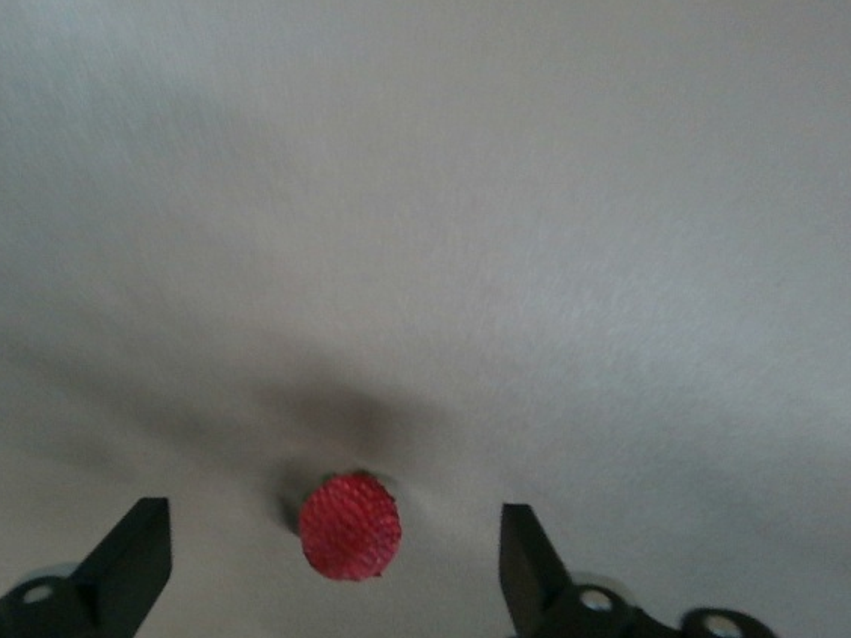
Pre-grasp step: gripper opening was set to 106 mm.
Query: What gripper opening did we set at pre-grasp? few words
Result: 106 mm
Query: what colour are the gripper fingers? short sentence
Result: The gripper fingers are black.
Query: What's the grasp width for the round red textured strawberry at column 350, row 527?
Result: 2.9 cm
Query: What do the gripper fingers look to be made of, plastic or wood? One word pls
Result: Plastic
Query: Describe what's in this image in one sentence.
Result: A red, bumpy, strawberry-like object sits on a plain grey surface between two dark gripper fingers.
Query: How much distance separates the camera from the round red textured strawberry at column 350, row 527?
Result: 16.2 cm
